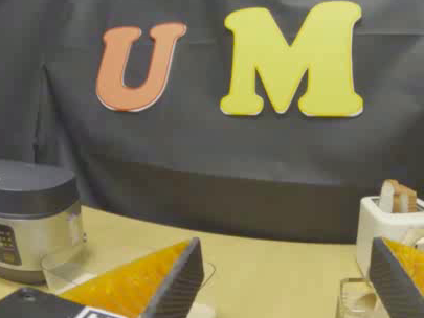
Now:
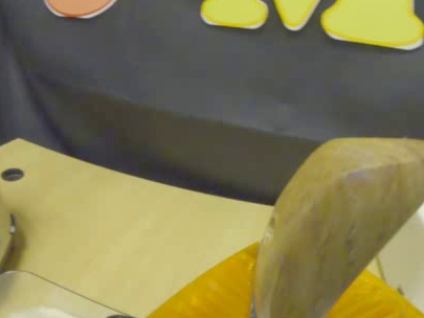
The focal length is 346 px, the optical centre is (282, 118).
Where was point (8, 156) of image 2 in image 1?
hidden
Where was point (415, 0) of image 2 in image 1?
[354, 83]
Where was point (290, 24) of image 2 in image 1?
[278, 109]
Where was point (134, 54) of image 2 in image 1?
[172, 136]
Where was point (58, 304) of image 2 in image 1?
hidden
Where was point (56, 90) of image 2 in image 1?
[106, 164]
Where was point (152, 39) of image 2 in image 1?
[185, 124]
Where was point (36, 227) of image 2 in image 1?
[96, 249]
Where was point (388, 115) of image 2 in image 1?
[349, 161]
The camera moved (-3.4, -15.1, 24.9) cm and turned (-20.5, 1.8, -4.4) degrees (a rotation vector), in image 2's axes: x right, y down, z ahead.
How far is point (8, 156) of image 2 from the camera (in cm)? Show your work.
Match in image 1: hidden, so can't triangulate
Depth by eye ≈ 66.1 cm
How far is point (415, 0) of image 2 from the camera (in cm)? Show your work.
Match in image 1: (354, 83)
Lens distortion: too large to triangulate
Depth by eye ≈ 45.4 cm
